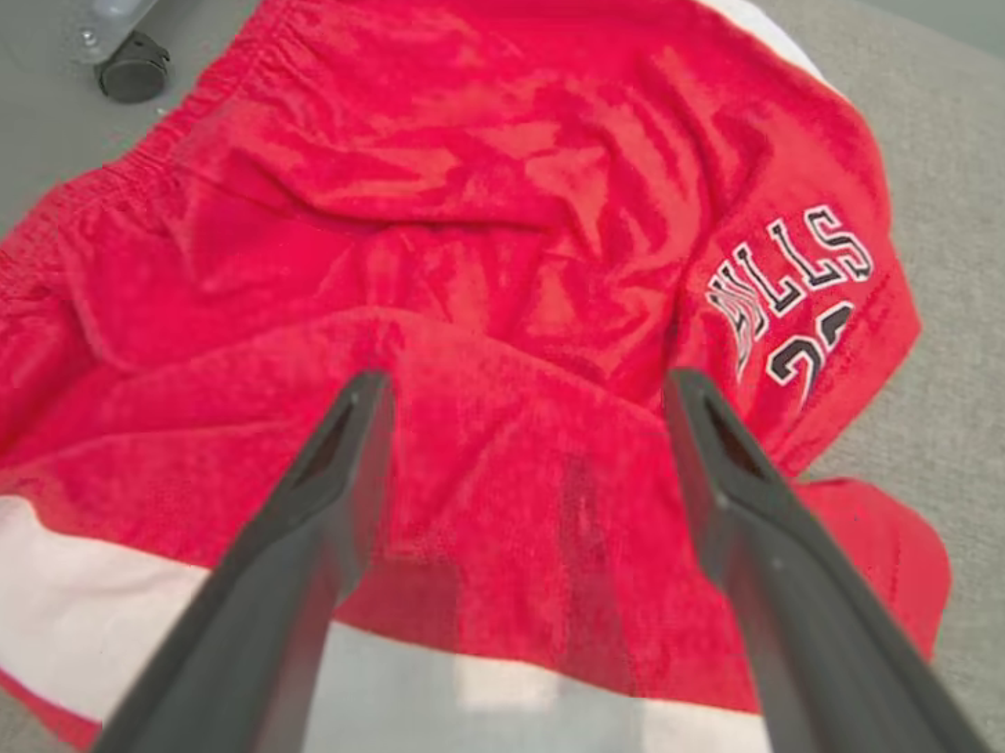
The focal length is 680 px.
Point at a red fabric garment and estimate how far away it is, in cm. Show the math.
Position in the image: (498, 188)
Opposite edges: (44, 200), (874, 392)
Size in the image = √((874 − 44)² + (392 − 200)²) = 852 px
Real size ≈ 23.4 cm
Distance = focal length × real size ÷ size in the image = 680 × 23.4 ÷ 852 = 18.7 cm
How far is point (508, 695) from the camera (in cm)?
14.3
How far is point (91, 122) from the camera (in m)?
0.62
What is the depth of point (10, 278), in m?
0.17
